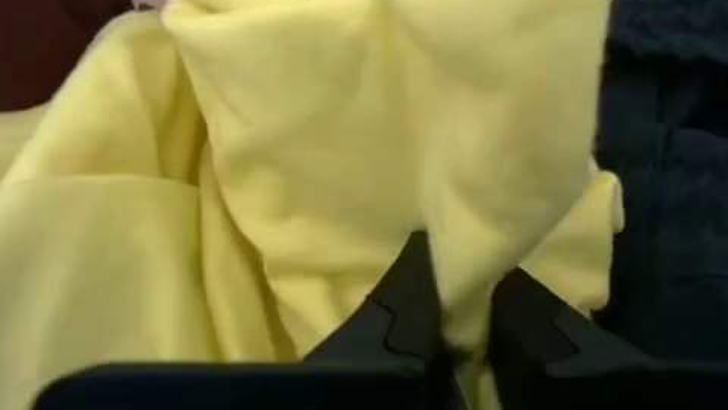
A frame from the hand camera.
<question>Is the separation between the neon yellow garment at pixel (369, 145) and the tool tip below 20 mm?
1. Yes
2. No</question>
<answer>2. No</answer>
